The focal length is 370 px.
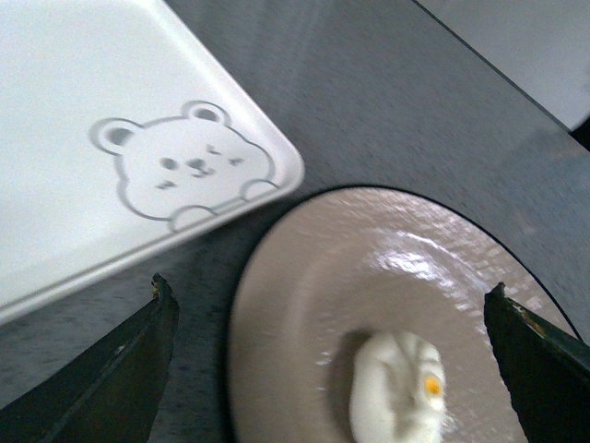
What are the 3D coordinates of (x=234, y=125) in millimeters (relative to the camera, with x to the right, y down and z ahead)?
(-47, -79, 289)

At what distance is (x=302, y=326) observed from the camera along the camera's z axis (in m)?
0.188

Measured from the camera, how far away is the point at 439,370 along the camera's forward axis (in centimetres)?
17.0

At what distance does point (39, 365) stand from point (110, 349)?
0.378 feet

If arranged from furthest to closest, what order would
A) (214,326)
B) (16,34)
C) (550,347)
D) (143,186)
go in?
(16,34), (143,186), (214,326), (550,347)

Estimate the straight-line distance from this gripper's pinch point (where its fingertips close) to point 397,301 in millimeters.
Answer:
137

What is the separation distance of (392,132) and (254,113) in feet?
0.491

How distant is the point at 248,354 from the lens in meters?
0.151

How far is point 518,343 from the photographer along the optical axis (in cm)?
8.6

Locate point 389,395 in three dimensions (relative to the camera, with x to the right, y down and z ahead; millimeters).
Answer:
(43, 76, 165)

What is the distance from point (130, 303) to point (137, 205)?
61 mm

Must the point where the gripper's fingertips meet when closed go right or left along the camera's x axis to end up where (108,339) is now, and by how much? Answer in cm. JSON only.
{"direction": "left", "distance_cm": 4.8}

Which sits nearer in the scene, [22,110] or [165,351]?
[165,351]

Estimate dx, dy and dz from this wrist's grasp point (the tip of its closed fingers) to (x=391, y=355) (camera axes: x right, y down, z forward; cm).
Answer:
(3.8, 4.1, 7.6)

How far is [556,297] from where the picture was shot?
1.026 ft

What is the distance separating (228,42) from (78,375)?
1.189 ft

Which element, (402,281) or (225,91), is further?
(225,91)

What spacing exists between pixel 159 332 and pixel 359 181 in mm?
244

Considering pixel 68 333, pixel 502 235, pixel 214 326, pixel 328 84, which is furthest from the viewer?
pixel 328 84

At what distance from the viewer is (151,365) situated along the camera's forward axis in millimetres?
83

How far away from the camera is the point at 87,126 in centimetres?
23.7

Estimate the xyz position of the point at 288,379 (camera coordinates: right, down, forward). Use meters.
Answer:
(-0.003, 0.070, 0.167)

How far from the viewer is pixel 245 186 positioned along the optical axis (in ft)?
0.838

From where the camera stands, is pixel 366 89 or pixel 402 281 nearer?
pixel 402 281

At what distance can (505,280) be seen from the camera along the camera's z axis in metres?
0.241

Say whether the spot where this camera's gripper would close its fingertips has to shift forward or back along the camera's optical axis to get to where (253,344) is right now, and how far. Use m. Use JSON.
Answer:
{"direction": "forward", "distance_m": 0.054}

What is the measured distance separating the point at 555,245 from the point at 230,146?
12.83 inches
